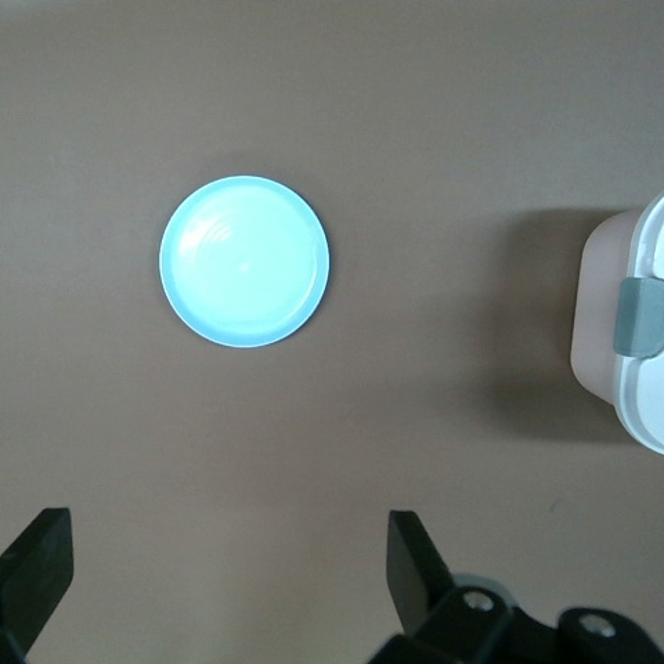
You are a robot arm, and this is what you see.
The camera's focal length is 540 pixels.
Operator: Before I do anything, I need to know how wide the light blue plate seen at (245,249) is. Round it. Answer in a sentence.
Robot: The real-world width of the light blue plate seen at (245,249) is close to 7 inches.
